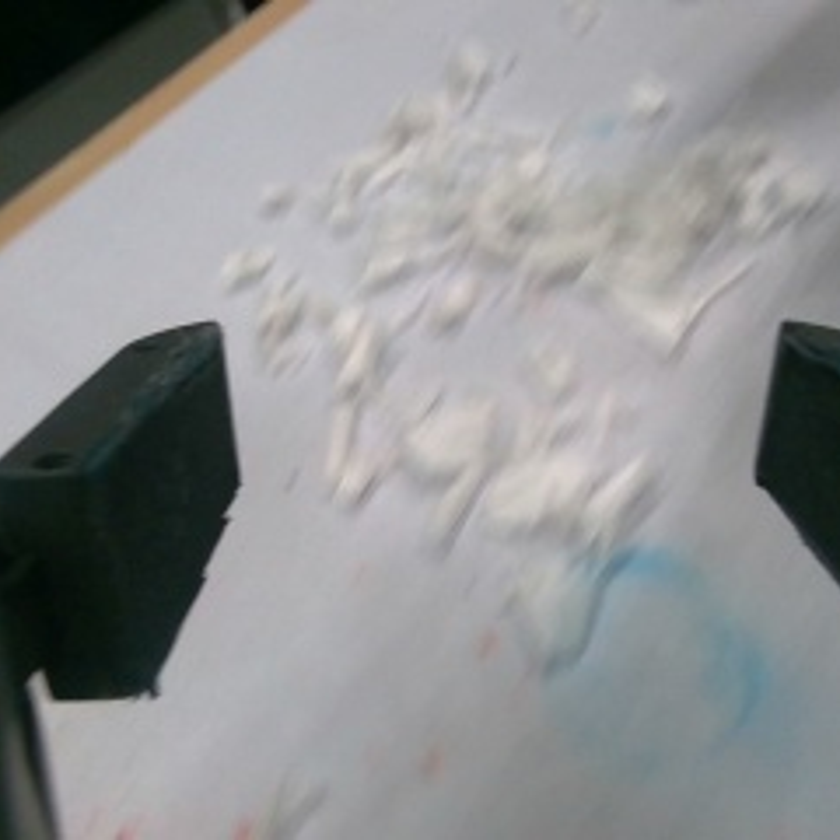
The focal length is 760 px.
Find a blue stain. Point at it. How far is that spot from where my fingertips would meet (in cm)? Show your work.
Where the fingertips would meet: pixel (492, 387), depth: about 10.8 cm
Blue stain: pixel (656, 698), depth: about 16.1 cm
Forward = object depth - fingertip depth = 16.1 - 10.8 = 5.3 cm
Right of the fingertips: about 3.7 cm
Down from the fingertips: about 6.4 cm
Straight-line distance = sqrt(forward^2 + right^2 + down^2) = sqrt(5.3^2 + 3.7^2 + 6.4^2) = 9.1 cm
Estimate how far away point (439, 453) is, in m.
0.218
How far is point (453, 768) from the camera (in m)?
0.166
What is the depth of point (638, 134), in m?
0.286
